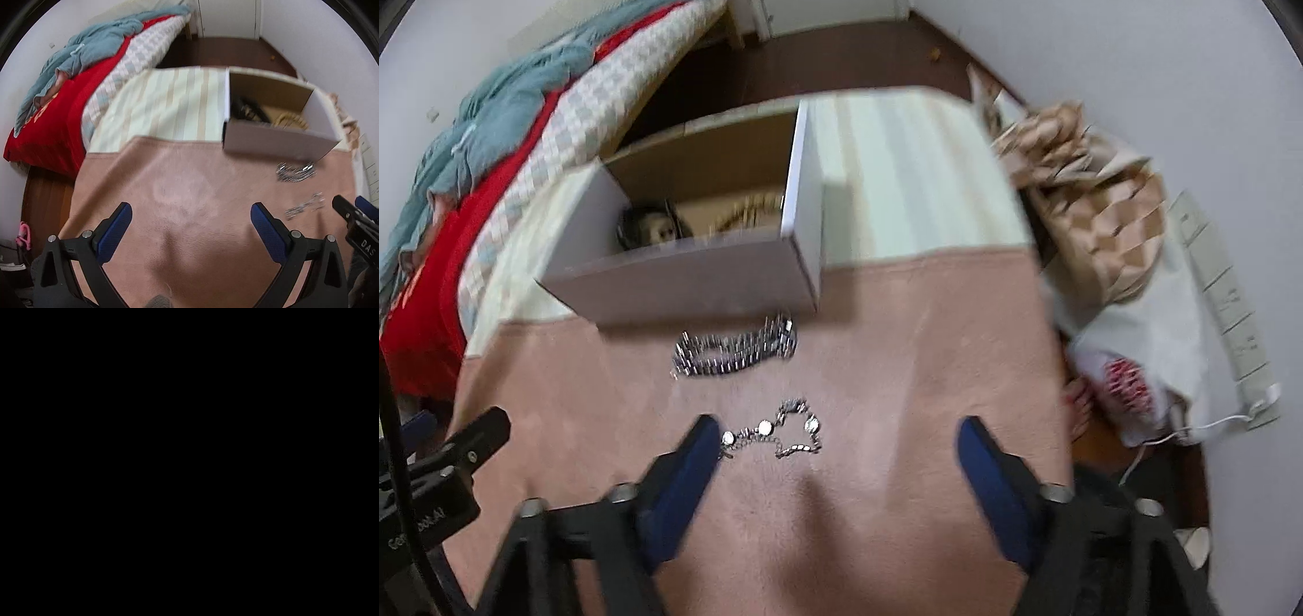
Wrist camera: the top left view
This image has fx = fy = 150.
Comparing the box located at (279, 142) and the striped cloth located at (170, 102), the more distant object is the striped cloth.
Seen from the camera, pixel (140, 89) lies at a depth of 31.2 cm.
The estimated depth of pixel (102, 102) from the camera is 29.7 cm.
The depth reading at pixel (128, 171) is 20.8 cm.
